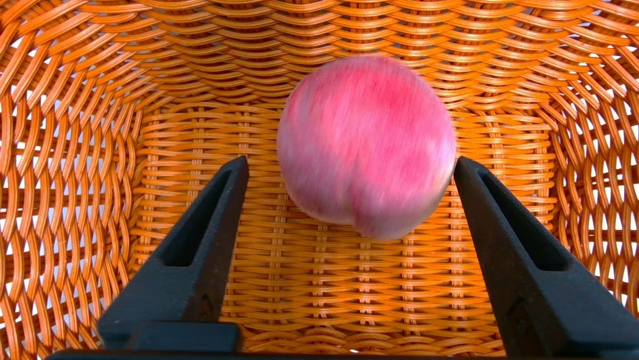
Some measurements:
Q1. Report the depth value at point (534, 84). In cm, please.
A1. about 15.7 cm

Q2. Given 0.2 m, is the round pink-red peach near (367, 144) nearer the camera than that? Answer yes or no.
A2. yes

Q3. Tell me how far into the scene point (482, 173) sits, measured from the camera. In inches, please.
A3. about 4.3 in

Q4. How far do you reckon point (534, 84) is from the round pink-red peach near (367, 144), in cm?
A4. about 10.6 cm

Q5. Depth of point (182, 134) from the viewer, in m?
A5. about 0.176 m

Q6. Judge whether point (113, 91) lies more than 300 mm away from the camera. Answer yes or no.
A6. no

